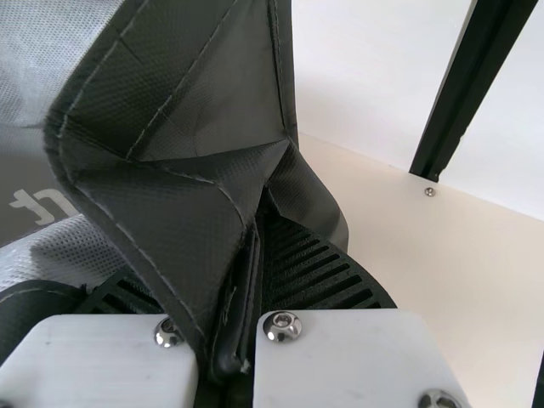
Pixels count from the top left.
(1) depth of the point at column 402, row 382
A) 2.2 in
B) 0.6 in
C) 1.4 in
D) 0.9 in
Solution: A
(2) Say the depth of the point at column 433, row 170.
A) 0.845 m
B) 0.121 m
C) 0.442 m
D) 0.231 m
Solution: C
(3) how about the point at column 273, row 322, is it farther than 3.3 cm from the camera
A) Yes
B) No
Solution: A
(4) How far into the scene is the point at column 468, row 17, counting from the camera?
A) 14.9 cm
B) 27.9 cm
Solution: B
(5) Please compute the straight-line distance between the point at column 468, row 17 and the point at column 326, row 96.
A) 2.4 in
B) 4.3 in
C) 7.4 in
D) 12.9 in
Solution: C
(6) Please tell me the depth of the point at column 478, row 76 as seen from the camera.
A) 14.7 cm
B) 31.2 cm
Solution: B
